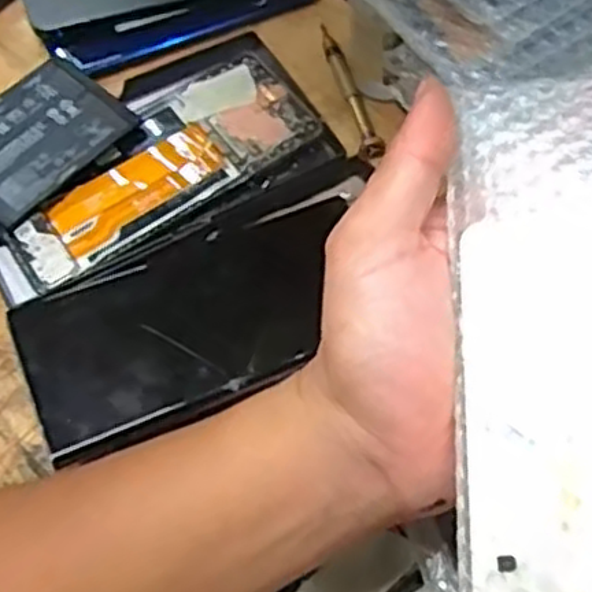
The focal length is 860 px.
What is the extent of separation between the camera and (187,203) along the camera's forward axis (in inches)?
16.49

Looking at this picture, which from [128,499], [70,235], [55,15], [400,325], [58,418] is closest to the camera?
[400,325]

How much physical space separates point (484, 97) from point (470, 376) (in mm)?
92

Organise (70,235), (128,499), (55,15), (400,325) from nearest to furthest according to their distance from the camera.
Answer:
1. (400,325)
2. (128,499)
3. (70,235)
4. (55,15)

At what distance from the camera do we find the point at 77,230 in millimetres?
416

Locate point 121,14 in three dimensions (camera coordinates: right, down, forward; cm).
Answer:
(-9.8, -15.8, 48.2)

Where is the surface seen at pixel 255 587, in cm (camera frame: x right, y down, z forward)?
(-1.2, 9.2, 28.5)

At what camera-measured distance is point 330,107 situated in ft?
1.52

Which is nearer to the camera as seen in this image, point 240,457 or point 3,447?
point 240,457

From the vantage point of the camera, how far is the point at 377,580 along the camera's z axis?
327 millimetres

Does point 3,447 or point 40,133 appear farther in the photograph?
point 40,133

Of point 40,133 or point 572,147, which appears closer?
point 572,147

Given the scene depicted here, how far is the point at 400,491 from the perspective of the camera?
0.27 meters

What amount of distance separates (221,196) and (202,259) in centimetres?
3.9

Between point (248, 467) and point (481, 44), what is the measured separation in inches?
7.74

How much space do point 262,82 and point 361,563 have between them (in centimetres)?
24.3

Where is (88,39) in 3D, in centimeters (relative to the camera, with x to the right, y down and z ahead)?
(-11.4, -14.2, 47.6)

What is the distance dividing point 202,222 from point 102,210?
50 mm

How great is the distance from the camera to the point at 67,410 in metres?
0.36

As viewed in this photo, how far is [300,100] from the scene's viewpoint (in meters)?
0.44

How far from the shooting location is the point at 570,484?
0.854ft

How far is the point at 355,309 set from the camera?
0.25 metres

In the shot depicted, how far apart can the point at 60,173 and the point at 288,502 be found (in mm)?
225
